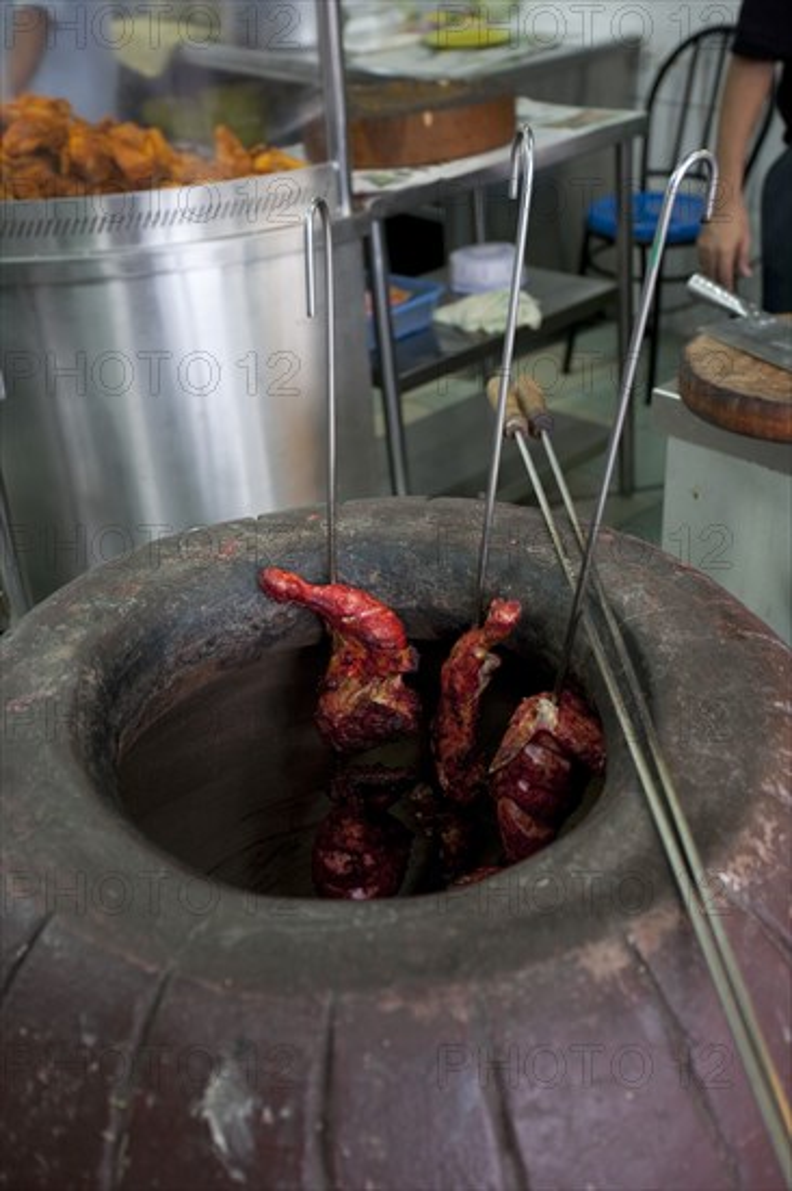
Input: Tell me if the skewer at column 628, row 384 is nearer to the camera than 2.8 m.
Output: yes
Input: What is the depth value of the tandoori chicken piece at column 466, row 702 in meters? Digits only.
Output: 1.42
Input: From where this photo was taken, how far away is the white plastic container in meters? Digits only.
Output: 3.23
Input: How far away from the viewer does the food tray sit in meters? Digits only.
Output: 3.04
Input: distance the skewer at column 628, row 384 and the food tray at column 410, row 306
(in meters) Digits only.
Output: 1.81
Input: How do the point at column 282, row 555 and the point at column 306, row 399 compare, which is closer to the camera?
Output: point at column 282, row 555
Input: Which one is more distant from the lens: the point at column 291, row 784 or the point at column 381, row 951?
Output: point at column 291, row 784
